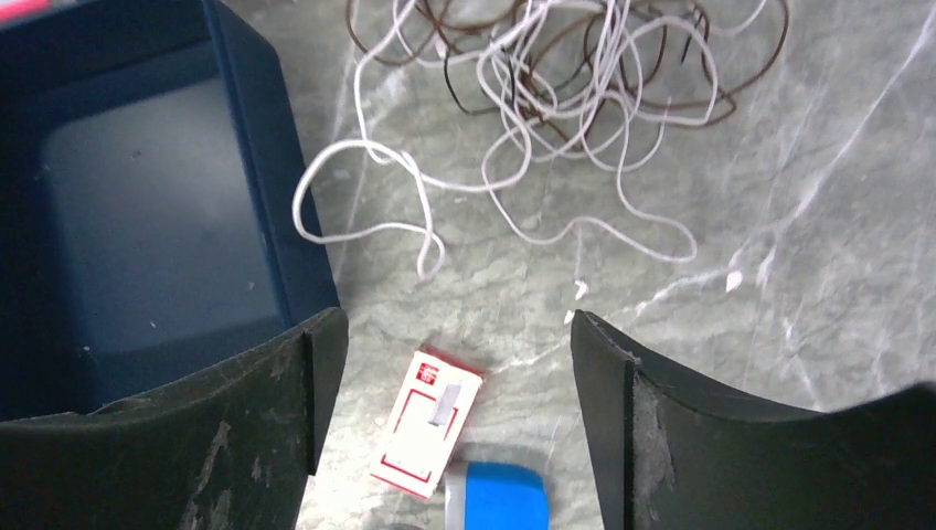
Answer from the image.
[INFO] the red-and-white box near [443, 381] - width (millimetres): 36
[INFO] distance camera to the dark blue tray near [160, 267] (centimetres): 27
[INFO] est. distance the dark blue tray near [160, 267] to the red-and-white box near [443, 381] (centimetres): 17
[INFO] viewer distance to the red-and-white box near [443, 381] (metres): 0.24
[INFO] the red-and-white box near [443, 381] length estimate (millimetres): 73
